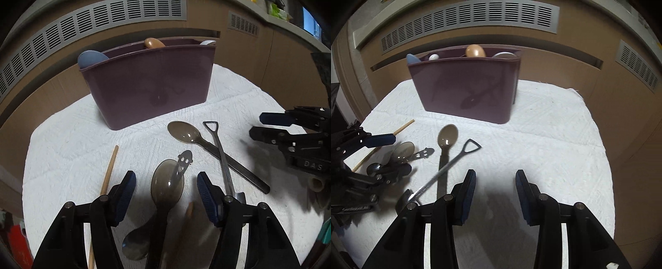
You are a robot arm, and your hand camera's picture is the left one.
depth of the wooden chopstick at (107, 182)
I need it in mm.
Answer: 130 millimetres
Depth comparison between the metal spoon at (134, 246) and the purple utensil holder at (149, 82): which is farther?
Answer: The purple utensil holder
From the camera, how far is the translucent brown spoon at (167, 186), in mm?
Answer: 115 millimetres
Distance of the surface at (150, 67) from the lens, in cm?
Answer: 13.0 centimetres
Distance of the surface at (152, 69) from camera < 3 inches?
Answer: No
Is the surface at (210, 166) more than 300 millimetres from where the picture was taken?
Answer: No
